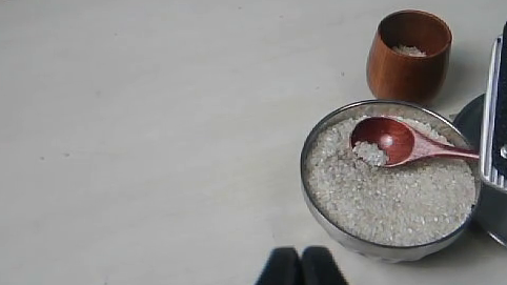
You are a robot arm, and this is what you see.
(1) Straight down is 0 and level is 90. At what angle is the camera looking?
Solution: 38°
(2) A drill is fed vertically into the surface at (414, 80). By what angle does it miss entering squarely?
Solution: 87°
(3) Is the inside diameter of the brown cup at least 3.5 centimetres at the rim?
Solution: Yes
